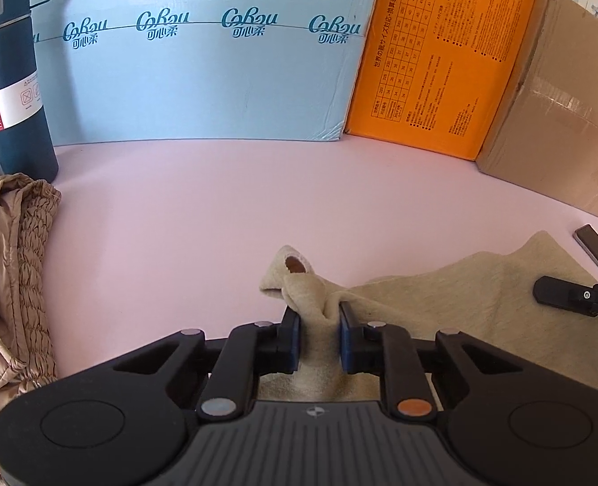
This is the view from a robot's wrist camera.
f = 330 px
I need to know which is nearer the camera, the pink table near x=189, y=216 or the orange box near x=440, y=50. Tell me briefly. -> The pink table, it seems.
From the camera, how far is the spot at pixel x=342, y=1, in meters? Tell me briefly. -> The depth is 0.274 metres.
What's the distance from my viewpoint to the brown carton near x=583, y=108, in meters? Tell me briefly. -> The camera is 0.301 metres from the brown carton near x=583, y=108.
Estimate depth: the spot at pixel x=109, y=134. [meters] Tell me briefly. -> The camera is 0.341 metres from the spot at pixel x=109, y=134.
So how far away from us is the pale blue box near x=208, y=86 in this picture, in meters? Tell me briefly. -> Roughly 0.325 metres from the viewpoint.
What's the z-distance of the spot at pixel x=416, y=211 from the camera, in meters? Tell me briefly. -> About 0.333 metres from the camera.
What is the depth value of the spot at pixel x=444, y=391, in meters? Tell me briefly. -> 0.079 metres.
